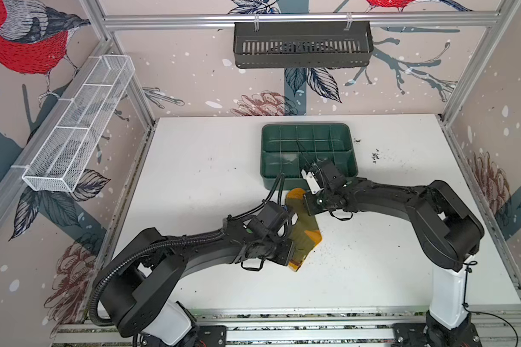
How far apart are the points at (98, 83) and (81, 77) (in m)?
0.052
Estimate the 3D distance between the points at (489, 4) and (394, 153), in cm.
53.0
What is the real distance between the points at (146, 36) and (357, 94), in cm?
76.7
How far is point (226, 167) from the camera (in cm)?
107.9
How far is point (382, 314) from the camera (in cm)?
80.7
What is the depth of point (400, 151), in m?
1.127
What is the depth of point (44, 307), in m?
0.733
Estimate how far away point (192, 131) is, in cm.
120.2
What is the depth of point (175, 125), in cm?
123.7
